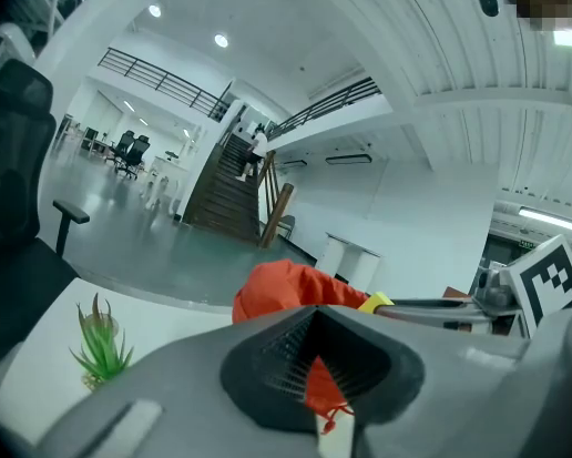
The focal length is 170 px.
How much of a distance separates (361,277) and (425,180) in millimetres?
1822

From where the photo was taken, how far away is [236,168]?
404.4 centimetres

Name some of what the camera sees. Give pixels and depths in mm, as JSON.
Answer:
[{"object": "yellow block", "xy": [376, 299], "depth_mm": 152}, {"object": "container", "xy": [283, 288], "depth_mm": 126}]

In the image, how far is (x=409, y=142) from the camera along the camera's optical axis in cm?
192.4

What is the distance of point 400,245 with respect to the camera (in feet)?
6.906

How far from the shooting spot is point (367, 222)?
2651mm

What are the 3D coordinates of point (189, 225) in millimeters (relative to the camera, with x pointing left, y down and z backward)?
(1464, -42, -2416)

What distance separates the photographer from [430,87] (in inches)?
38.72

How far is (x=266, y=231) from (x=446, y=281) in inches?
110.88

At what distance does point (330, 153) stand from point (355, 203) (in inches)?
52.63

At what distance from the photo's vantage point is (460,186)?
1.535 meters

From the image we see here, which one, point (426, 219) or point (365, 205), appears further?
point (365, 205)

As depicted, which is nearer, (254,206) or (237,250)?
(237,250)

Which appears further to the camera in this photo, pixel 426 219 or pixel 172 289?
pixel 426 219

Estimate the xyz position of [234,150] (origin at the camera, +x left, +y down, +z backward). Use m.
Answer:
(1.503, -2.197, -4.456)

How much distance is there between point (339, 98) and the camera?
2.613 metres

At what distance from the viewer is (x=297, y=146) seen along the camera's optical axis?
11.608 ft

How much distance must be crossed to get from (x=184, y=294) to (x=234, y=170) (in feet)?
11.272
